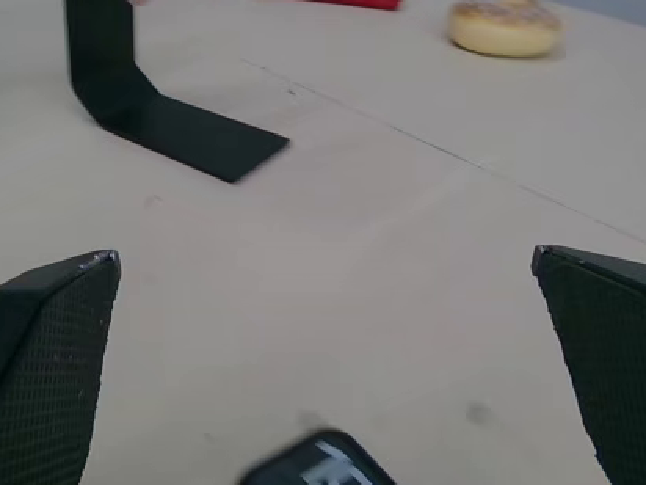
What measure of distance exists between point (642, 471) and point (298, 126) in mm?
300

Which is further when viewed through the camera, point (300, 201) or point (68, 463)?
point (300, 201)

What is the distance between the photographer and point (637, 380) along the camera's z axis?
81mm

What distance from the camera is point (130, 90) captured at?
35.1 centimetres

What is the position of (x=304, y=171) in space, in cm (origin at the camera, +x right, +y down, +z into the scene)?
(-1.0, -3.6, 31.9)

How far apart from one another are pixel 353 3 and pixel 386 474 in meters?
0.503

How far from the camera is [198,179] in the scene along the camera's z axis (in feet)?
0.985

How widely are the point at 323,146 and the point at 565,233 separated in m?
0.129

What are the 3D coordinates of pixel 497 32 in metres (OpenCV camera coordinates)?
(0.137, -0.165, 0.488)

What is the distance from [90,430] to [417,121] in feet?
1.065

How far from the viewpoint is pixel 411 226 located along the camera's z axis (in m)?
0.288

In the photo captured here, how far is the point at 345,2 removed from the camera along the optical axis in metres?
0.580

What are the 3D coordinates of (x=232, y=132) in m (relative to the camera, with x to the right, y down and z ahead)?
(-0.050, -0.061, 0.337)

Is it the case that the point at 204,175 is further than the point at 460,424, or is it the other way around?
the point at 204,175

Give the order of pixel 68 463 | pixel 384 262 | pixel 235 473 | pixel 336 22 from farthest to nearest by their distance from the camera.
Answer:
pixel 336 22
pixel 384 262
pixel 235 473
pixel 68 463

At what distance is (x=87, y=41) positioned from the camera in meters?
0.313

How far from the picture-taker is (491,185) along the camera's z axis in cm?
32.6

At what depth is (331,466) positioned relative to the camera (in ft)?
0.553

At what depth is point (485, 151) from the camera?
0.358m

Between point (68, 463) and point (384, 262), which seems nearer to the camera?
point (68, 463)

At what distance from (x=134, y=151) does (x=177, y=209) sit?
0.199 feet

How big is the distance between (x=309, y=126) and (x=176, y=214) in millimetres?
118

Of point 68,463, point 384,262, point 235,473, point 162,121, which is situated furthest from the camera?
point 162,121
